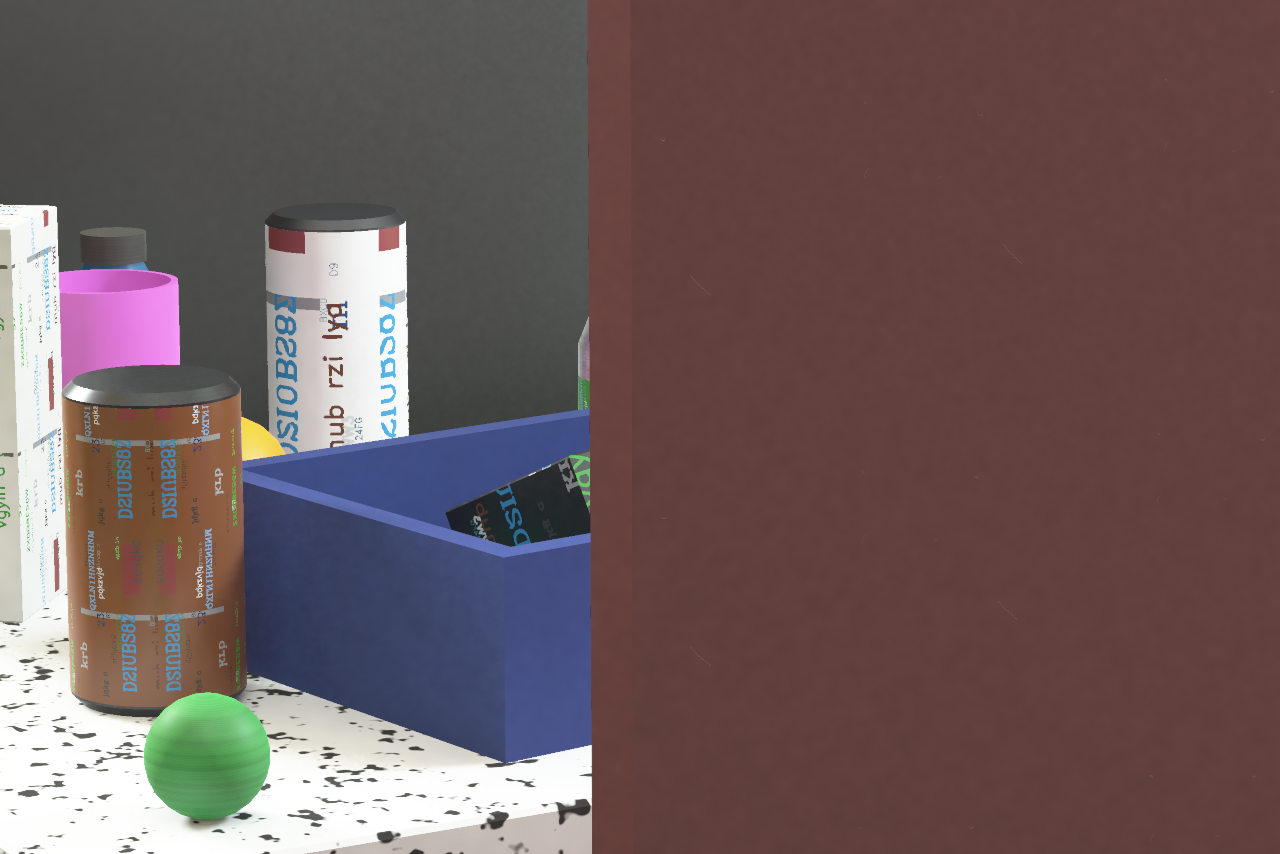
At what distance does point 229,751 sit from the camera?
1430mm

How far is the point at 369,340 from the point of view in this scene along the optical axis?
1989 mm

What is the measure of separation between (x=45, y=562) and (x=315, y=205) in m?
0.330

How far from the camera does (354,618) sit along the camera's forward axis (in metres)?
1.583

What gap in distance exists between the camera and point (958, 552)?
1069mm

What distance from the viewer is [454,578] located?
5.016 ft

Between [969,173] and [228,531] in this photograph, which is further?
[228,531]

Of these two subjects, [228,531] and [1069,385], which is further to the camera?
[228,531]

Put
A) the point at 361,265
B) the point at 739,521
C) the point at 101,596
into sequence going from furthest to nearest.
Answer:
the point at 361,265 > the point at 101,596 > the point at 739,521

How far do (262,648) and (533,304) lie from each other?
1.941 ft

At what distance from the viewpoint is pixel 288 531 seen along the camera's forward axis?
1.611 metres

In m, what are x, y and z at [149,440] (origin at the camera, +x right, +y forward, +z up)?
(-0.179, 1.557, -0.005)

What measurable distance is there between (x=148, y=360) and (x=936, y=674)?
0.839 metres

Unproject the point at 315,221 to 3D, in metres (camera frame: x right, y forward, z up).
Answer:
(-0.150, 1.978, 0.095)

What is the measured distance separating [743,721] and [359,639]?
553 millimetres

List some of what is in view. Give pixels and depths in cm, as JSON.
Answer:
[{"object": "ball", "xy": [206, 756], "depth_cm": 142.7}]

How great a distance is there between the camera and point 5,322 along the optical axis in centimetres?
170.1

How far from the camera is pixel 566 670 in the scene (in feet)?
5.016
